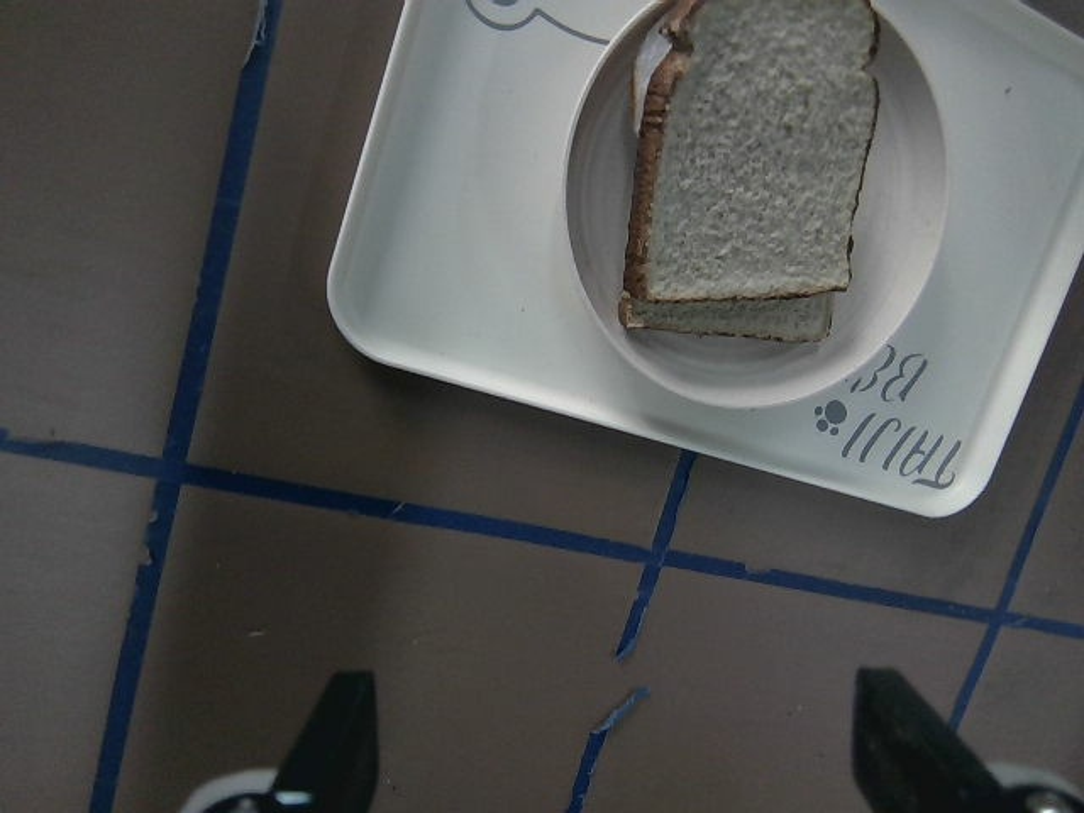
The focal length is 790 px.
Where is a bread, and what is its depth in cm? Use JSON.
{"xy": [757, 117], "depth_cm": 32.4}
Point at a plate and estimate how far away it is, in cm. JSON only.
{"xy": [720, 371], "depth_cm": 39.2}
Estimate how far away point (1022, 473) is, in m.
0.474
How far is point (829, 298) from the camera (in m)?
0.368
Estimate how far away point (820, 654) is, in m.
0.461
